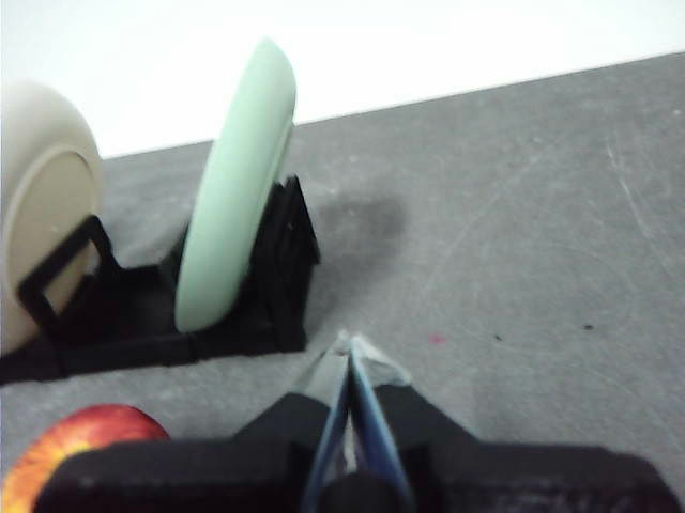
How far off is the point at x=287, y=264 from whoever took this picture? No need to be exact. Estimated at 32 cm.
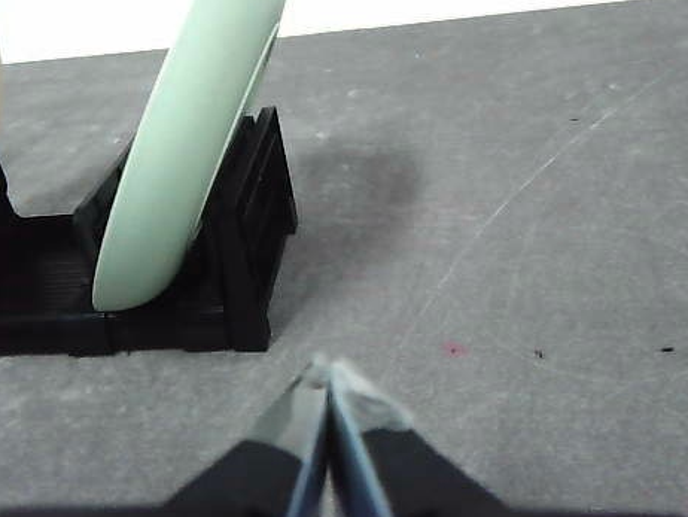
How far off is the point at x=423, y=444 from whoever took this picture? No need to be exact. Estimated at 10 cm.
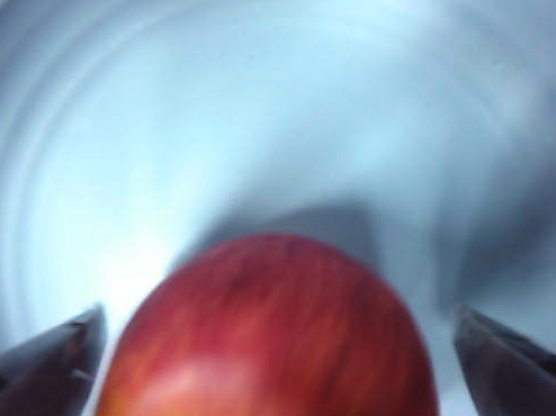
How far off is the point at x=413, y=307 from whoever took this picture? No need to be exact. Estimated at 14 cm.
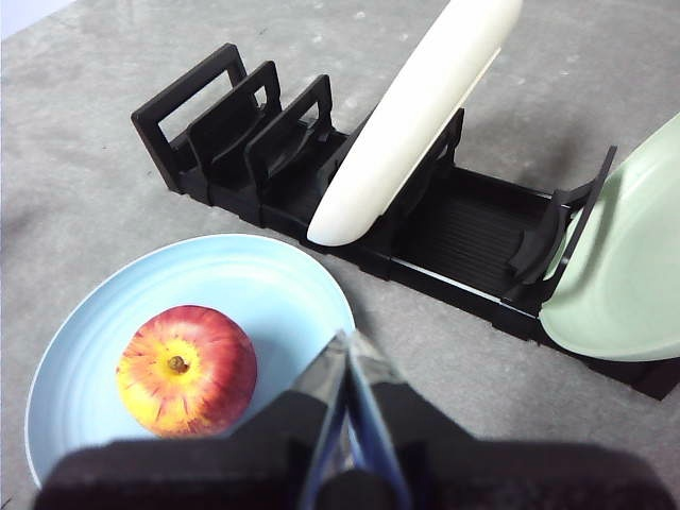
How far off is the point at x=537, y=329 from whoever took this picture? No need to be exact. Estimated at 29 cm.
